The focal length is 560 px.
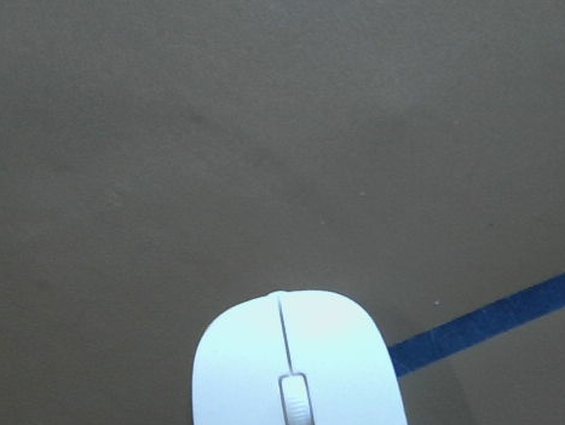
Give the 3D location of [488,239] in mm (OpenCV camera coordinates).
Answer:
(63, 8, 176)

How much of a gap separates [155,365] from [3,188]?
70 mm

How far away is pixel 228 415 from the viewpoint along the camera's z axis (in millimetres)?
154

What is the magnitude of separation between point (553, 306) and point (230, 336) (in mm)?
101

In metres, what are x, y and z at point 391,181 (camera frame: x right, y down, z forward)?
(0.033, -0.010, 0.173)

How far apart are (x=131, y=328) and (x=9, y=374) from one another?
0.129 feet

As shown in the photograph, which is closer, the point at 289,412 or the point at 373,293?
the point at 289,412

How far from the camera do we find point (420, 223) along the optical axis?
17.4 cm

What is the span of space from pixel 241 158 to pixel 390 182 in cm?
4.6

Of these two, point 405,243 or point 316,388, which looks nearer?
point 316,388

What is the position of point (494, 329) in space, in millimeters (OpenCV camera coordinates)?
(65, 36, 177)

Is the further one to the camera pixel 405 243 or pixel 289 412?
pixel 405 243

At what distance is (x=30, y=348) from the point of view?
6.72 inches

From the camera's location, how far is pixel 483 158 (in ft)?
0.571

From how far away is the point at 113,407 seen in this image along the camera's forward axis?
0.569 ft

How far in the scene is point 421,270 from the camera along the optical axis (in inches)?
6.90

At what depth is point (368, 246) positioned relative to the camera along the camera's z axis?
0.571 feet

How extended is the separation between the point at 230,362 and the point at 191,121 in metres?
0.071

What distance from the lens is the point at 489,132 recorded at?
0.174 metres

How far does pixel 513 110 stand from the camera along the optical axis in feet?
0.569

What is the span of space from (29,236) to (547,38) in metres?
0.169
